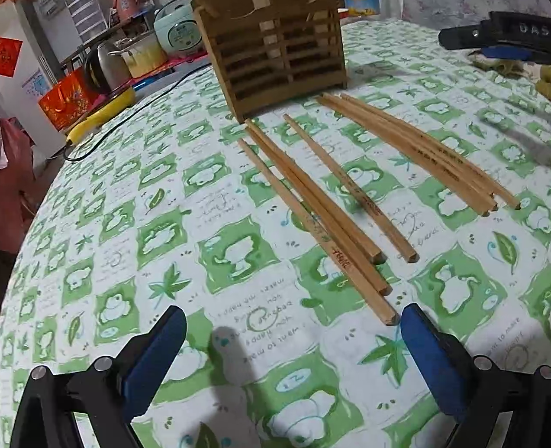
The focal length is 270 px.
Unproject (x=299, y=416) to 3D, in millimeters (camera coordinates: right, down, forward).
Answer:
(8, 79, 89)

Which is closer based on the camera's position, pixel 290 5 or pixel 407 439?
pixel 407 439

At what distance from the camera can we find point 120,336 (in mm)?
134

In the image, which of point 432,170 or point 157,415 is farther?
point 432,170

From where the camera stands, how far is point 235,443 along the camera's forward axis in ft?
0.278

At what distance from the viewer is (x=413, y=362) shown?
3.62 inches

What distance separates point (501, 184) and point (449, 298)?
110 millimetres

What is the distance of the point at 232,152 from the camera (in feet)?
0.773

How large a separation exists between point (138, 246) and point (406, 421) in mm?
199

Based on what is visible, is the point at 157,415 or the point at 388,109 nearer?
the point at 157,415

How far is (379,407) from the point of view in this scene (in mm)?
83

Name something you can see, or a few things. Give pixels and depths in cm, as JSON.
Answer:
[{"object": "worktop", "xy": [120, 285], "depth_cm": 16.1}, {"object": "green-and-white checked tablecloth", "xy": [120, 241], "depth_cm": 19.2}, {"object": "long wooden chopsticks", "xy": [322, 212], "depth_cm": 15.9}, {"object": "brown slatted wooden holder", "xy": [276, 55], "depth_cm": 24.0}]

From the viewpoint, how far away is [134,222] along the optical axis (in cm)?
20.4

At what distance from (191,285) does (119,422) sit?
0.106 m

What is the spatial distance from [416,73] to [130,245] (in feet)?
1.269

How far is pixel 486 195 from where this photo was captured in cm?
13.4

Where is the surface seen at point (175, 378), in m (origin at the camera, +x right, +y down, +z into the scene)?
(-0.051, 0.076, 0.111)

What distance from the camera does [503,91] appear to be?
8.88 inches
